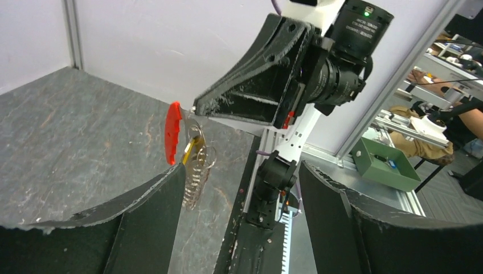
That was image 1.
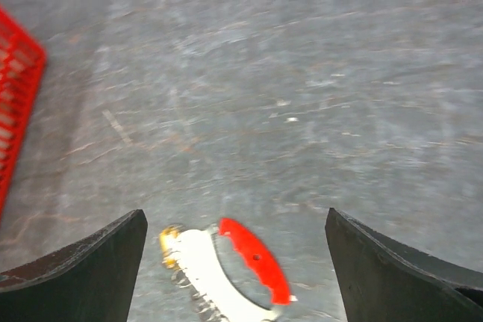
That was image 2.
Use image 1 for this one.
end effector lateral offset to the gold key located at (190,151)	Left: 0.049 m.
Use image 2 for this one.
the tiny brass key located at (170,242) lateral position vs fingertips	Left: 0.081 m.
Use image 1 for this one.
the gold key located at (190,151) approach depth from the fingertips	0.053 m.
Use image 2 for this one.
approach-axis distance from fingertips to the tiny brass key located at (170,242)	0.105 m.
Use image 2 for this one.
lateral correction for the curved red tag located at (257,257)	Right.
